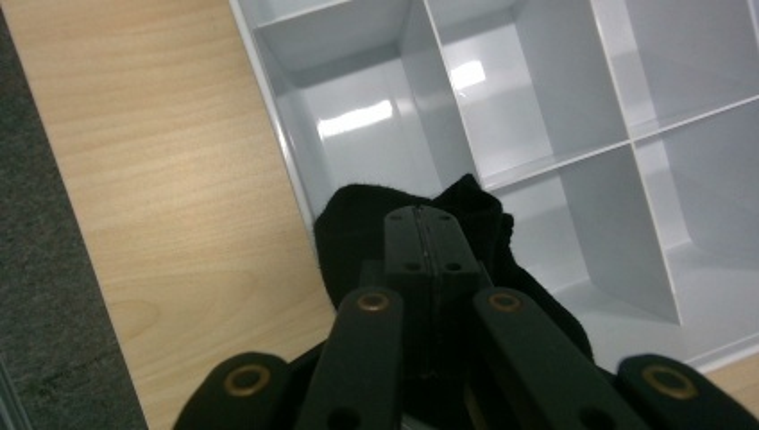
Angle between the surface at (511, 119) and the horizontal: 1 deg
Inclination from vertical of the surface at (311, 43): 5 deg
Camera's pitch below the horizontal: 83 deg
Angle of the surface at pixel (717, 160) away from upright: 2 deg
